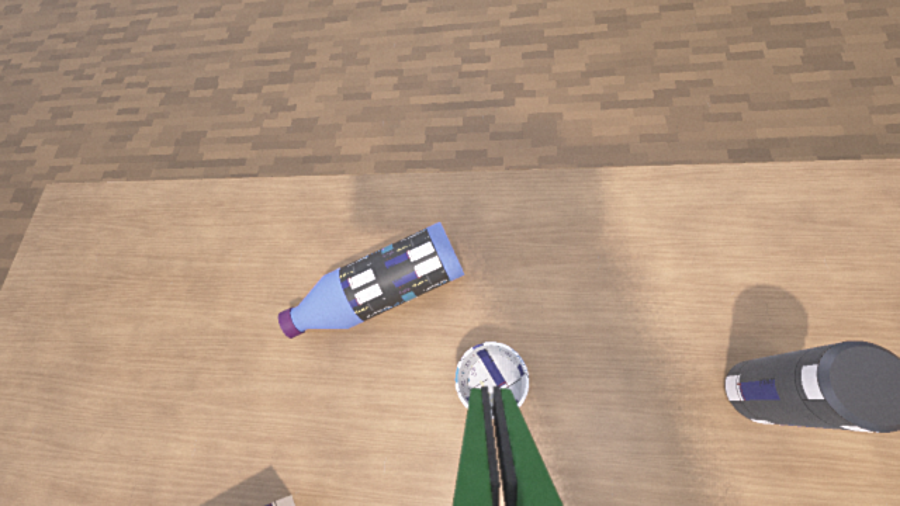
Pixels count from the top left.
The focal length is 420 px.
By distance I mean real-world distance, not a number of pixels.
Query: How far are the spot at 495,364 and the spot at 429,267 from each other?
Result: 116 millimetres
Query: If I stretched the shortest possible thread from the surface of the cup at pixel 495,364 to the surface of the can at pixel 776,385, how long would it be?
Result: 173 millimetres
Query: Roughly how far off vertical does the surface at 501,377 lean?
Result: 90°
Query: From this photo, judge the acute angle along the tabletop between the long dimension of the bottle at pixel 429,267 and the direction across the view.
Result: 23°
